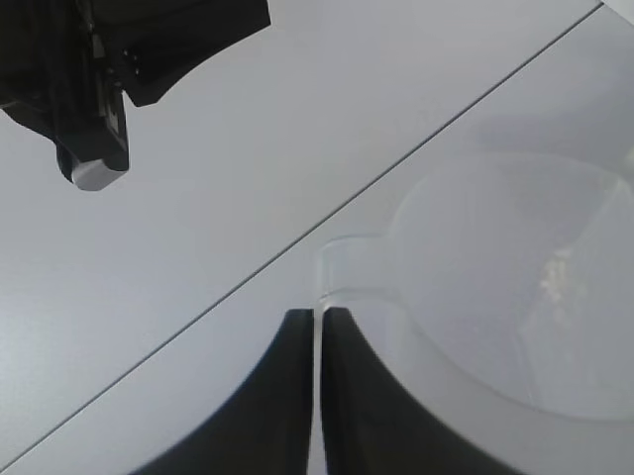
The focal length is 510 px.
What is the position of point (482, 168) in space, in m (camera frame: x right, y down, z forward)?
(0.134, -0.047, 0.433)

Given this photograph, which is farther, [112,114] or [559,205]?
[559,205]

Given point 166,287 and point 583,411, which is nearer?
point 583,411

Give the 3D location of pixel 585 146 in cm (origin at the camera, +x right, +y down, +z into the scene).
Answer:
(21.6, -6.4, 42.4)

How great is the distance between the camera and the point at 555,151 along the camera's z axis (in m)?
0.429

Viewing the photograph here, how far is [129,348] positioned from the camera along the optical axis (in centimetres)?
42.9

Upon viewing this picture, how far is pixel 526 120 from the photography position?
44.4 cm

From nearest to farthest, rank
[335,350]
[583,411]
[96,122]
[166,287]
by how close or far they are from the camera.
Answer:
1. [335,350]
2. [96,122]
3. [583,411]
4. [166,287]

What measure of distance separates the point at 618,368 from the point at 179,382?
0.328 meters

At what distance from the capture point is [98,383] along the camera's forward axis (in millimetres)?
419

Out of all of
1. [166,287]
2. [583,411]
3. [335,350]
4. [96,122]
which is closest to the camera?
[335,350]

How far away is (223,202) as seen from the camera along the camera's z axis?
471mm

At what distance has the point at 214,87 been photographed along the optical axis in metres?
0.518

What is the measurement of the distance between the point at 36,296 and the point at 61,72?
12.69 inches

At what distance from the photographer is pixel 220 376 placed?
0.412 metres

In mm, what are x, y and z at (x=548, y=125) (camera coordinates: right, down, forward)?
(191, -84, 438)

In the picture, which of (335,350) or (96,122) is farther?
(96,122)

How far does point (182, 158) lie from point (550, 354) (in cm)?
35.9

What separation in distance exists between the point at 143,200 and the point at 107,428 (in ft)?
0.650

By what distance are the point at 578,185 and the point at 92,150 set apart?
36.2cm

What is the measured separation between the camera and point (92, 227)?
47.6cm

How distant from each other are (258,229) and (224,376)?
12.8 centimetres

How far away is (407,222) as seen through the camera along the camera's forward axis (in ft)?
1.400
